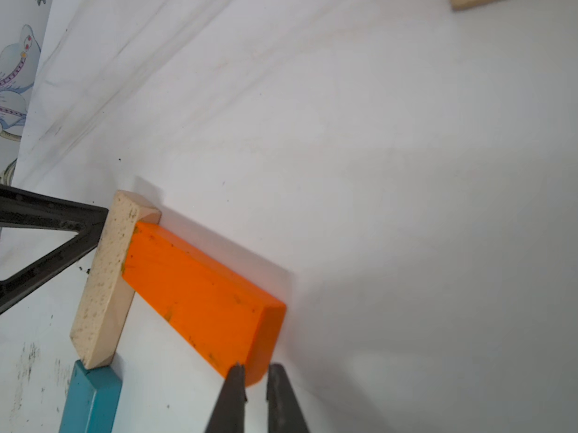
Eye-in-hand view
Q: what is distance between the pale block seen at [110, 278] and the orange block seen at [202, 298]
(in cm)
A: 7
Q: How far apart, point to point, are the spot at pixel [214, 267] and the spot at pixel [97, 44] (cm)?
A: 24
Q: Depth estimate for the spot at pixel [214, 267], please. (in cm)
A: 12
